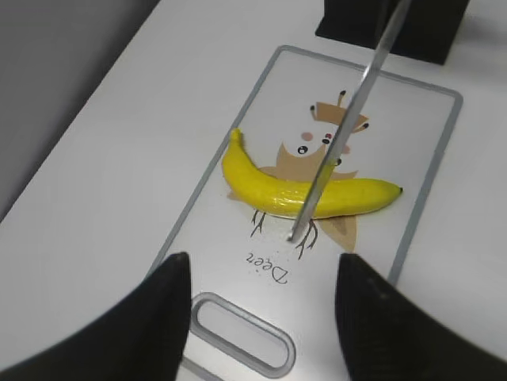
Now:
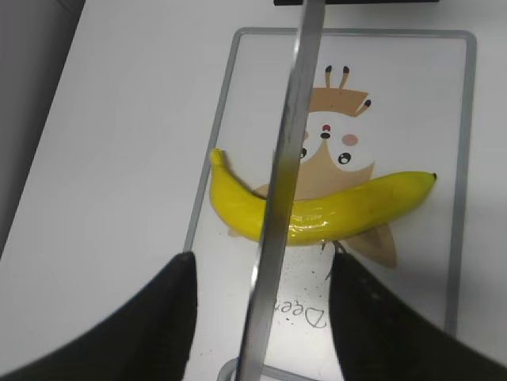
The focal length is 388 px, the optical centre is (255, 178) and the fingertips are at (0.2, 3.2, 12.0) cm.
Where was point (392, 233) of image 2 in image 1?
[357, 225]
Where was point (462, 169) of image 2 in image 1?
[424, 191]
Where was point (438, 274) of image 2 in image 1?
[384, 265]
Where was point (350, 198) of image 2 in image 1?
[331, 187]
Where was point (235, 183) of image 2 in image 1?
[246, 159]
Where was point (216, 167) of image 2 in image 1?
[234, 142]
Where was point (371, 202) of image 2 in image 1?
[346, 194]
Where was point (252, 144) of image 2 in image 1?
[266, 132]
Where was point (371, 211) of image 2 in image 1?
[344, 201]
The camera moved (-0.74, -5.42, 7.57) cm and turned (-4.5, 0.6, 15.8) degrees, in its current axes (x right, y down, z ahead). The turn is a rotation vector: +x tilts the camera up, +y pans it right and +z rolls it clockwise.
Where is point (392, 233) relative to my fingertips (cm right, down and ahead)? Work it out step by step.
Same point in image 1: (357, 225)
Lens distortion: small
Without the rotation = (357, 225) rotated by (4.5, -0.6, -15.8) degrees = (357, 166)
Shift in y = 166 - 233 = -67 px
Pixels from centre = 166 - 178 = -12 px
Depth = (focal length × move down - pixels from centre × move ahead) / shift = (388 × (-5.42) - (-12) × 7.57) / (-67) = (-2102.96 - (-90.84)) / (-67) = -2012.12 / (-67) = 30.0 cm
Right of the camera = (x - centre x) × depth / focal length = (392 - 255) × 30.0 / 388 = 10.6 cm
Down from the camera = (y - centre y) × depth / focal length = (233 - 178) × 30.0 / 388 = 4.3 cm
Offset = (right, down, depth) - fingertips = (10.6, 4.3, 30.0) - (0.2, 3.2, 12.0) = (10.4, 1.1, 18.0) cm
Between the fingers? no
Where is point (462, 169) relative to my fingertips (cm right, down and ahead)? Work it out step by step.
Same point in image 1: (424, 191)
Lens distortion: small
Without the rotation = (424, 191) rotated by (4.5, -0.6, -15.8) degrees = (413, 115)
Shift in y = 115 - 169 = -54 px
Pixels from centre = 115 - 178 = -63 px
Depth = (focal length × move down - pixels from centre × move ahead) / shift = (388 × (-5.42) - (-63) × 7.57) / (-54) = (-2102.96 - (-476.91)) / (-54) = -1626.05 / (-54) = 30.1 cm
Right of the camera ≈ 15.9 cm
Down from the camera ≈ -0.7 cm
Offset = (right, down, depth) - fingertips = (15.9, -0.7, 30.1) - (0.2, 3.2, 12.0) = (15.7, -3.9, 18.1) cm
Between the fingers? no
